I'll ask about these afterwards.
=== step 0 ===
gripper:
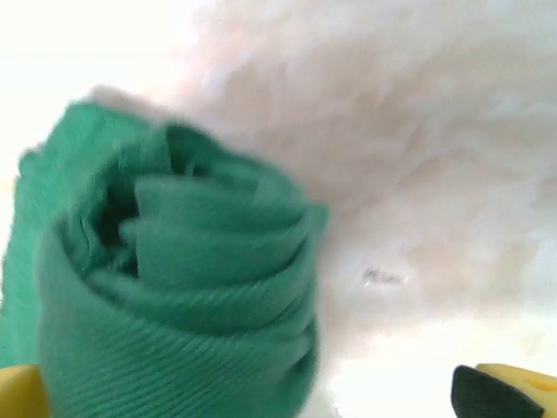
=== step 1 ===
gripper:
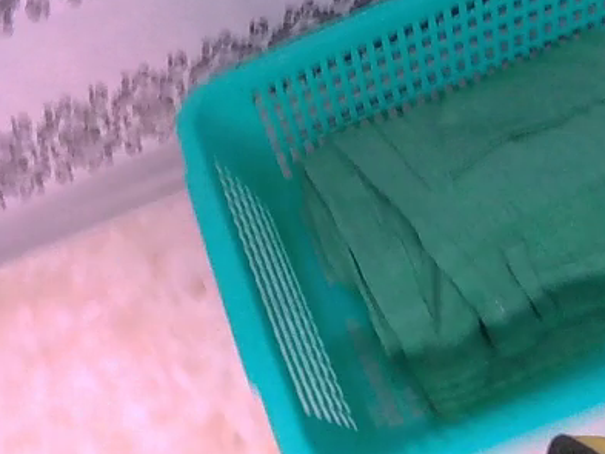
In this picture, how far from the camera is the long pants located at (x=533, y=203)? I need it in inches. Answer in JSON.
{"result_in": 13.1}
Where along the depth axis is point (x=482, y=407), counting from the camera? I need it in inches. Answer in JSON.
{"result_in": 13.4}
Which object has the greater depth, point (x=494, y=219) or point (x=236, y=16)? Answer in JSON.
{"result": "point (x=236, y=16)"}
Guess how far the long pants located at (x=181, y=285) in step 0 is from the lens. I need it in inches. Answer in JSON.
{"result_in": 4.2}
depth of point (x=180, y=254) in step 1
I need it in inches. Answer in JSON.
{"result_in": 17.7}
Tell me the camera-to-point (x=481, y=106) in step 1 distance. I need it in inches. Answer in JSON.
{"result_in": 15.0}
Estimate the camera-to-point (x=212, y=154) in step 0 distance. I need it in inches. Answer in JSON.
{"result_in": 6.2}
